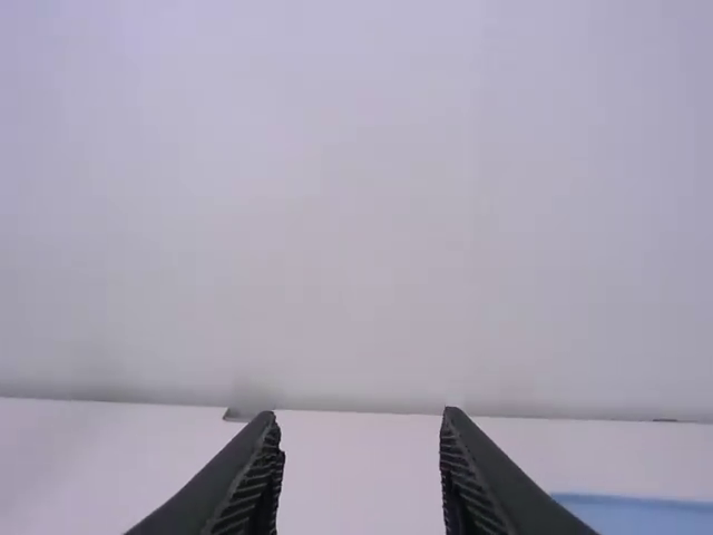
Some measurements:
Query: Could you estimate how far pixel (56,282) is from the camera, in inches? Answer in JSON.
Result: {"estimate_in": 25.0}
Query: Depth reading at pixel (107,506), in inches? Answer in JSON.
Result: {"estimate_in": 18.6}
Query: Okay, pixel (634,158) versus pixel (199,420): which one's closer to the camera? Answer in JSON.
Result: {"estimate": "pixel (634,158)"}
Query: Camera distance of pixel (396,58), in inches? Answer in JSON.
Result: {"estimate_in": 19.3}
